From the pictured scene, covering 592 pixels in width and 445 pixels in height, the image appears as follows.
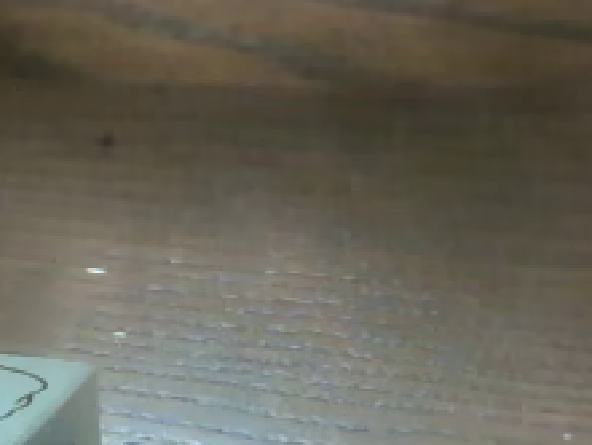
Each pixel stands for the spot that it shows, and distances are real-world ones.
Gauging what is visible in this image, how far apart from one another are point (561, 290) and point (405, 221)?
0.122 feet

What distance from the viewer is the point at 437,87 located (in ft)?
0.739

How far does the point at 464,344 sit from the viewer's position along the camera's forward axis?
21.8 centimetres

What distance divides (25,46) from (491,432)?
154 mm

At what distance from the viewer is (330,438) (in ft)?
0.713

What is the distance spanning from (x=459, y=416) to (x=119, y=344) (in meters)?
0.083

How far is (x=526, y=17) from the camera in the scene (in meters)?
0.225

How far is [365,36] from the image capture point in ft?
0.747

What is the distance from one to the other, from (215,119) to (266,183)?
0.85 inches

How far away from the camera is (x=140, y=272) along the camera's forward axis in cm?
22.5

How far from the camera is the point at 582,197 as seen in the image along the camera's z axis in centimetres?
22.0

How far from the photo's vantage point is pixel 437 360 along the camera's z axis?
21.8 centimetres

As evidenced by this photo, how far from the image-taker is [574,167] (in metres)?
0.221

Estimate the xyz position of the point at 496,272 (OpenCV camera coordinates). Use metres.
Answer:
(0.045, 0.011, 0.219)

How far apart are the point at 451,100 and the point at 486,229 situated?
0.032 meters

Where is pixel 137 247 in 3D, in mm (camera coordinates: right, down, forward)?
(-41, 7, 226)

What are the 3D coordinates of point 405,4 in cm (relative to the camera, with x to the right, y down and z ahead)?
(2.6, -5.4, 22.8)

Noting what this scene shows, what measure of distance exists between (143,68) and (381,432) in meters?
0.110
